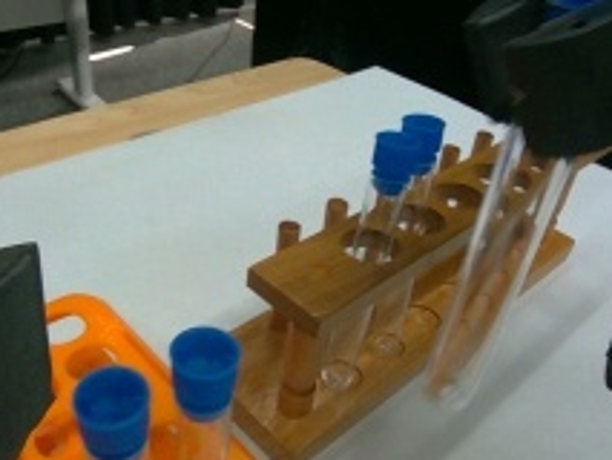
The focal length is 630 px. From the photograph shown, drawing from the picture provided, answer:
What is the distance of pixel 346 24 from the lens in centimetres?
136.6

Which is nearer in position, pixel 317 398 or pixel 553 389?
pixel 317 398

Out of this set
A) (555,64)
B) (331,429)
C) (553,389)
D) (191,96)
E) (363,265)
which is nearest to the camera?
(555,64)

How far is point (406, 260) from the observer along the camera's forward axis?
0.232 metres

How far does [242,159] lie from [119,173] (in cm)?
8.8

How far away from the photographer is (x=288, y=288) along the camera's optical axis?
21.0 centimetres

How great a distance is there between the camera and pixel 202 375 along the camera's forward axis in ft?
0.448

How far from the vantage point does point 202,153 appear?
449 mm

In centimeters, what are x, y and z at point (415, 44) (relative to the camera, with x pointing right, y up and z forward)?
(21.0, 36.1, 124.3)

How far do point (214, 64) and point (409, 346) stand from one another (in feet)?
6.715

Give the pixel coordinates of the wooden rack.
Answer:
(380, 323)

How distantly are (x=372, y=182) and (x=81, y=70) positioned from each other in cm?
171.5

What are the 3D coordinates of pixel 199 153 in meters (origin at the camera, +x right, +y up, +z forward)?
(-0.077, 0.055, 0.448)

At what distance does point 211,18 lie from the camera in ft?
8.433

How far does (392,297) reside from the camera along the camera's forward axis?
26.7 centimetres

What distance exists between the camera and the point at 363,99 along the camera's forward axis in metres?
0.559

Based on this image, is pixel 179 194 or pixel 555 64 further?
pixel 179 194

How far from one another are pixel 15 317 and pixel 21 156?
0.417m
